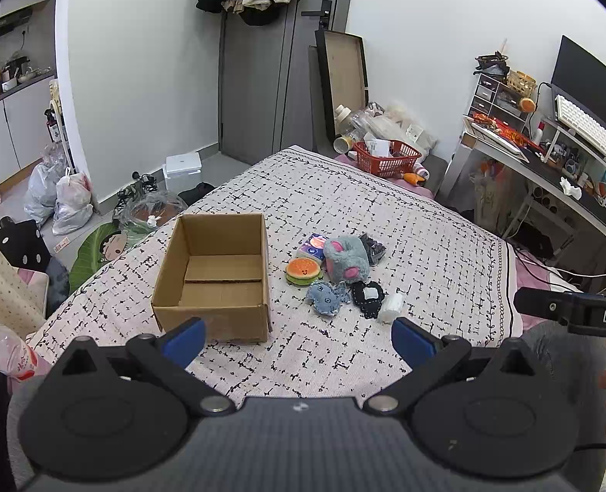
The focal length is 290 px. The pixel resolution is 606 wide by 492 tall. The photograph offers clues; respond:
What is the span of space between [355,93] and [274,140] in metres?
0.622

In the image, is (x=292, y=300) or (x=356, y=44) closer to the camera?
(x=292, y=300)

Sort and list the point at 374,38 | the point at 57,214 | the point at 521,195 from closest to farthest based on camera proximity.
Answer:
the point at 521,195, the point at 374,38, the point at 57,214

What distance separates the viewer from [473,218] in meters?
1.016

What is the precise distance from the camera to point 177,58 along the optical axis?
1.165 metres

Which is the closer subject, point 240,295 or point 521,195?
point 240,295

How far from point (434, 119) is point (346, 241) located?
885 millimetres

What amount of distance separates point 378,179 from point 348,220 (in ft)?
0.719

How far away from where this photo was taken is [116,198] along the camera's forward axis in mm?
1252

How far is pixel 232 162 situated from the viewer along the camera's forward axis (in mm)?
1729

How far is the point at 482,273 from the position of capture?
22.11 inches

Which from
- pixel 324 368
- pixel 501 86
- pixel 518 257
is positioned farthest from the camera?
pixel 501 86

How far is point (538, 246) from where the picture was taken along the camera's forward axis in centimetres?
90.6

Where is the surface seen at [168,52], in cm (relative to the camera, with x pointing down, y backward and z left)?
(-99.3, -109.8, 67.9)

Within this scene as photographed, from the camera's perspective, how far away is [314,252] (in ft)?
1.736

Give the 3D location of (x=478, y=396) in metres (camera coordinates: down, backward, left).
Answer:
(0.037, -0.054, -0.044)

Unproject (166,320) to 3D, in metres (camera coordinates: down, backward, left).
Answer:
(0.097, -0.339, 0.180)

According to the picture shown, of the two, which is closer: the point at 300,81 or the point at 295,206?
the point at 295,206

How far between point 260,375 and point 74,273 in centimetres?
107.5

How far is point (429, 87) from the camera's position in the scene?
967 millimetres

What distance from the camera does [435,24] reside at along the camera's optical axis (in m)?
0.783

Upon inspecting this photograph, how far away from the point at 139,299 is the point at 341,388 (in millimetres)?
360

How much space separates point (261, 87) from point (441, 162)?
1013 mm
